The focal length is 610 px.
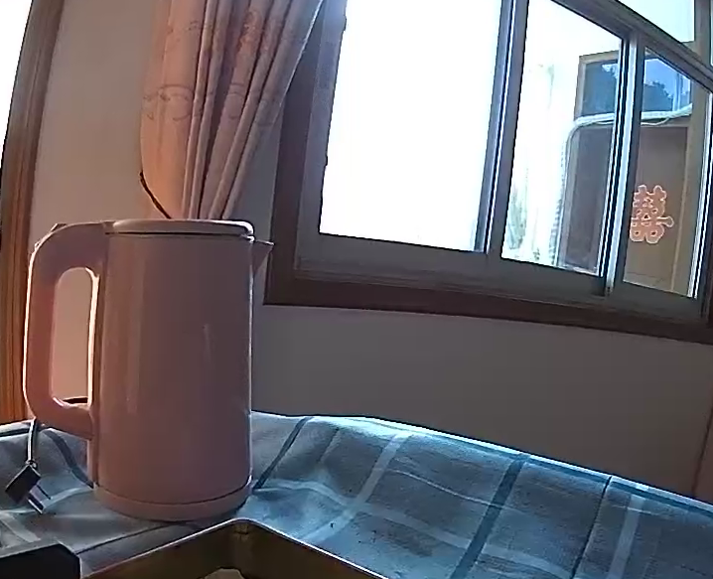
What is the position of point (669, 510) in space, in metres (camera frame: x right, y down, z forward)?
(0.239, 0.157, 0.396)

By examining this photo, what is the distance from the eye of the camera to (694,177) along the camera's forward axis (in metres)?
2.11

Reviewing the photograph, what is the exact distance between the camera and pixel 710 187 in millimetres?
2068

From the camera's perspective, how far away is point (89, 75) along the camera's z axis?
40.99 inches

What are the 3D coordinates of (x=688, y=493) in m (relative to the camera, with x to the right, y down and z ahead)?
(1.353, 0.759, 2.106)

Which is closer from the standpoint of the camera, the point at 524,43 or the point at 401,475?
the point at 401,475

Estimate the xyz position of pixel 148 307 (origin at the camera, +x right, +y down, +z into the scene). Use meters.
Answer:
(-0.153, 0.008, 0.435)

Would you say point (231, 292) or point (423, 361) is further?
point (423, 361)

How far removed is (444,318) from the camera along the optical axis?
147.0 cm

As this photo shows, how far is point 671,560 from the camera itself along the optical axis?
1.186 ft

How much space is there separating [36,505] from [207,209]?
73.6 centimetres

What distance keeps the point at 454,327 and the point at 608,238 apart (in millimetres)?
725

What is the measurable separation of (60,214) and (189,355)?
77.0cm

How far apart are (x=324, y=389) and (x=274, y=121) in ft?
1.93

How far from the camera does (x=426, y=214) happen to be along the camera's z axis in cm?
154.1

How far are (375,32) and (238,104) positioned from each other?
0.51 meters

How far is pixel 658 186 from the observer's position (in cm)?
202.0

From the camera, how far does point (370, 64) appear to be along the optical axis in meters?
1.41

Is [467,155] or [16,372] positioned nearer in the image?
[16,372]

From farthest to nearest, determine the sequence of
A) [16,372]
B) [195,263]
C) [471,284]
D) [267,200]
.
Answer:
1. [471,284]
2. [267,200]
3. [16,372]
4. [195,263]

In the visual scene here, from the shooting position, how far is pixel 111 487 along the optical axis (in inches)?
17.19

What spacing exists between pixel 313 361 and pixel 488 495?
2.920 feet

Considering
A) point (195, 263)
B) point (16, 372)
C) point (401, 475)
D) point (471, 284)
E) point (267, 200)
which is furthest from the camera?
point (471, 284)
